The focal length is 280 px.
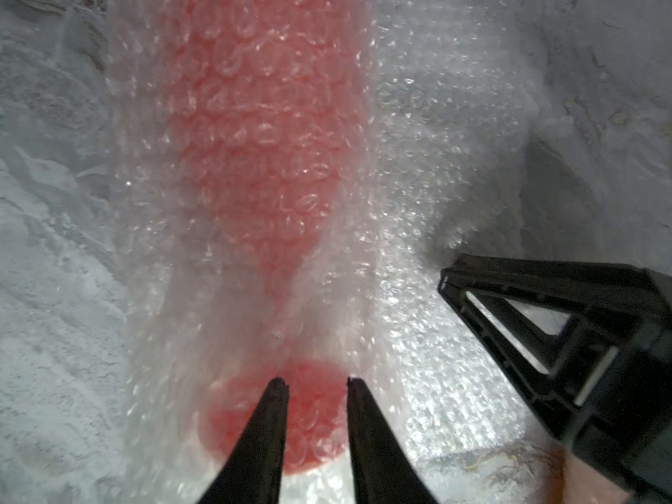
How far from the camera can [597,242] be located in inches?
8.48

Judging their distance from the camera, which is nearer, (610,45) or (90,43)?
(90,43)

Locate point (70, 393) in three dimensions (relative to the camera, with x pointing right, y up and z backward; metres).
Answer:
(-0.139, -0.069, -0.142)

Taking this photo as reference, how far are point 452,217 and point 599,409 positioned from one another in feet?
0.353

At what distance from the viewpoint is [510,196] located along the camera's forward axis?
195 millimetres

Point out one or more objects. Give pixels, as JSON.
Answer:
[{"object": "red wine glass", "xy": [262, 152]}]

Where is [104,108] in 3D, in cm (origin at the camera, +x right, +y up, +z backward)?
(-11.9, 6.9, -13.5)

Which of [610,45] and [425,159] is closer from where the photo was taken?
[425,159]

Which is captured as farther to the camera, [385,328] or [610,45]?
[610,45]

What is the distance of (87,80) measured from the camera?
13.3 centimetres

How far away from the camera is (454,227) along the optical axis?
0.187 metres

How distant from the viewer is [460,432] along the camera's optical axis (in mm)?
199

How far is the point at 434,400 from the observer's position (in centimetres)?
19.3

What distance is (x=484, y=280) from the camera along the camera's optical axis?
6.12 inches

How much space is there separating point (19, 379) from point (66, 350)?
0.024 metres

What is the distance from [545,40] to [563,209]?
108 millimetres

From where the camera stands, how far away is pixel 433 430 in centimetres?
19.4

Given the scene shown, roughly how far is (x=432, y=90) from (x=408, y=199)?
0.065 m
